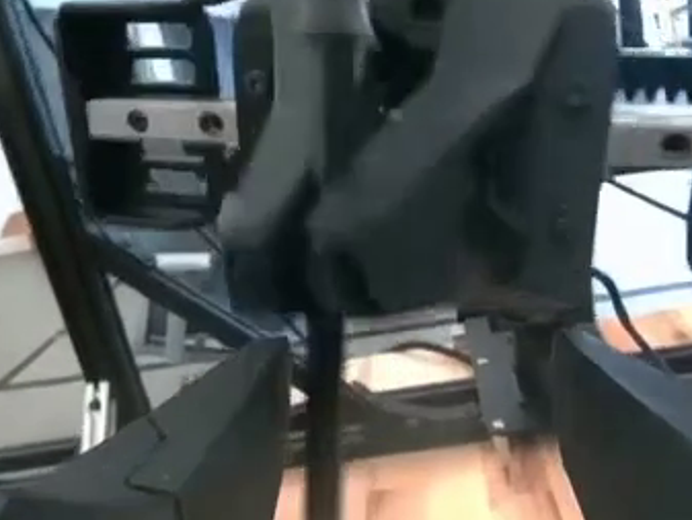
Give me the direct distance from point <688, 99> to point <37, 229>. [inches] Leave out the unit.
19.3

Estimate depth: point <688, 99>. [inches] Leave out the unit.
5.3

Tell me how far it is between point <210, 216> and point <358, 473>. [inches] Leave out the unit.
16.5

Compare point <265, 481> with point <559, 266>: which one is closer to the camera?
point <265, 481>

